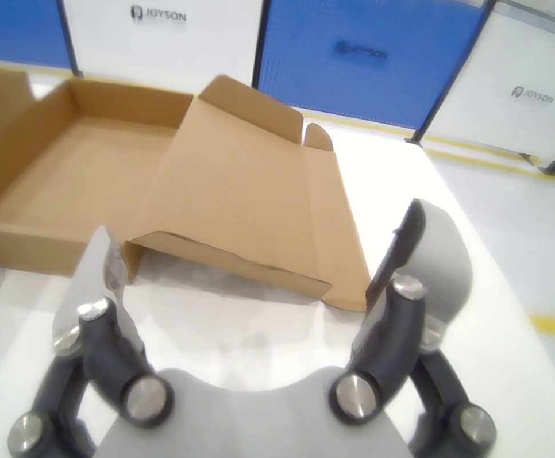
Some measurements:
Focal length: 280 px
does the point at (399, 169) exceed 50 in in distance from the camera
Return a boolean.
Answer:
False
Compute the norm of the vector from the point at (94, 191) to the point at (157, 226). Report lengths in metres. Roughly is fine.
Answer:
Roughly 0.17 m.
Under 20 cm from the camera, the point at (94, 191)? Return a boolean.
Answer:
False
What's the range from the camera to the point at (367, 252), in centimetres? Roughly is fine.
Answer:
Estimated at 38 cm.
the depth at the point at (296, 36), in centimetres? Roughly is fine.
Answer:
191 cm, roughly.
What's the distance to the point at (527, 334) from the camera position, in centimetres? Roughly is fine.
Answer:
About 34 cm from the camera.
